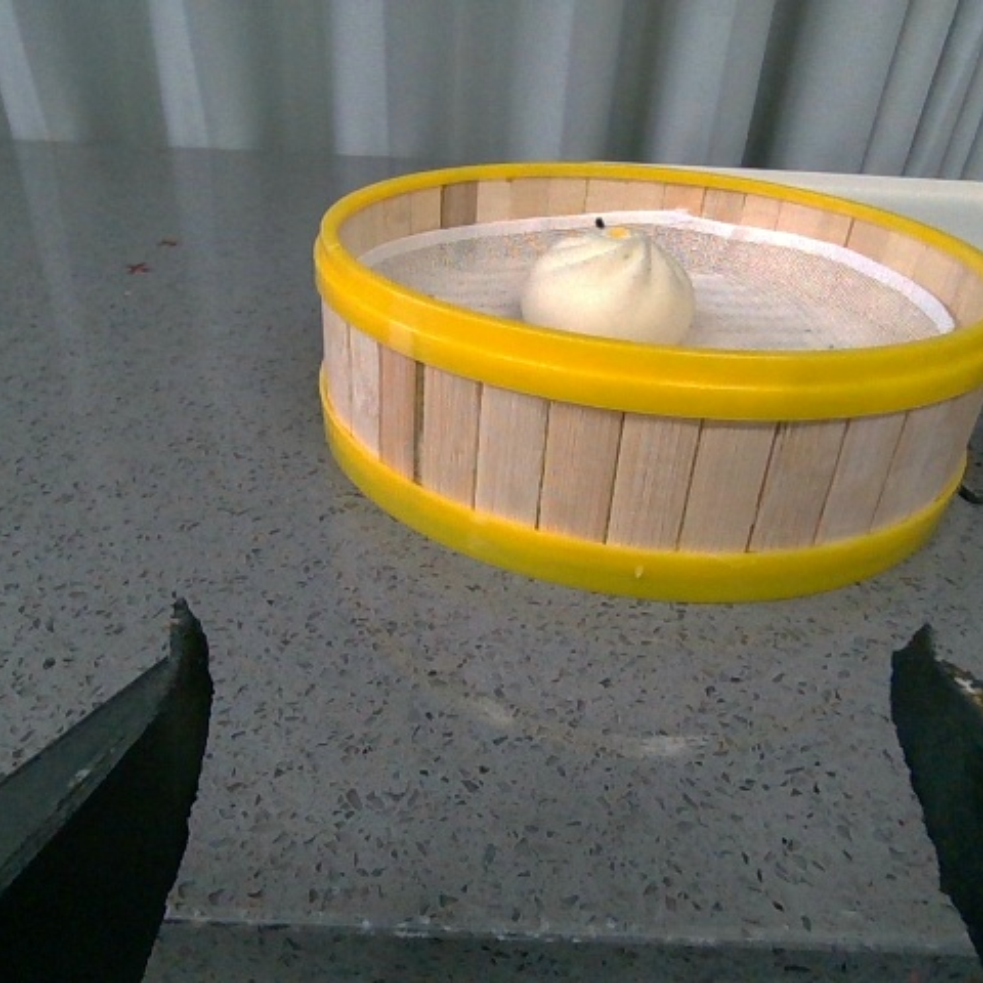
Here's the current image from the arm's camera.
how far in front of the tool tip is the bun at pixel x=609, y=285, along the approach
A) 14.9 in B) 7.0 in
B)
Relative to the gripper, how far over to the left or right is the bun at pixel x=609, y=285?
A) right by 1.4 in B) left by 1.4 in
A)
